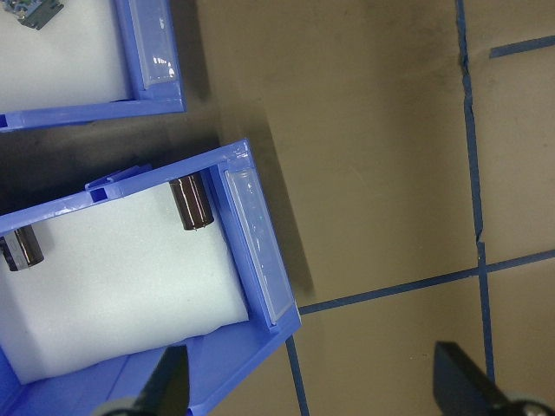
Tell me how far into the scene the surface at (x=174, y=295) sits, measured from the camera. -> About 423 millimeters.
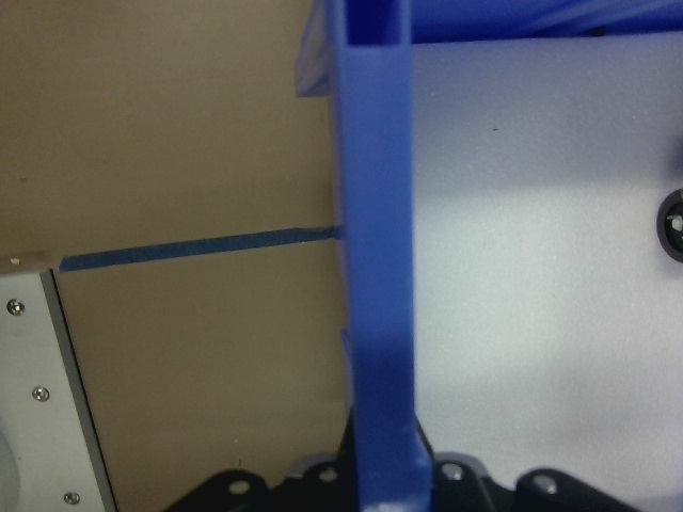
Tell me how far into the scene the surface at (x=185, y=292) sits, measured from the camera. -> About 326 millimeters.
